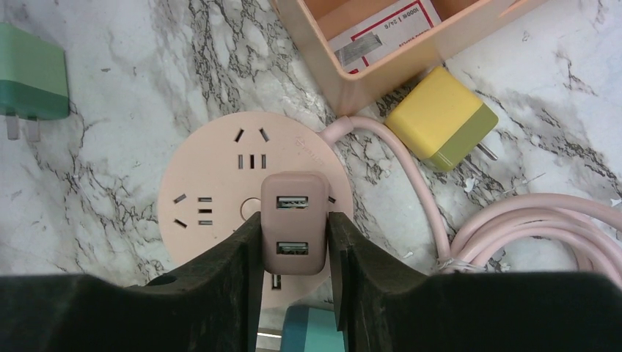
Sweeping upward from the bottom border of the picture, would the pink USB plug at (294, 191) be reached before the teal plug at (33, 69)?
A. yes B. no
A
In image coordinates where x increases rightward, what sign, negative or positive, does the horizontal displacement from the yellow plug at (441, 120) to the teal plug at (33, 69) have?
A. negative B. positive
A
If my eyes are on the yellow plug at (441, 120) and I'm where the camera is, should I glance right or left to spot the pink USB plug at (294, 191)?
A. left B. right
A
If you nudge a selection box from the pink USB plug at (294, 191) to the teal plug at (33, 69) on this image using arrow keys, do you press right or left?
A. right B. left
B
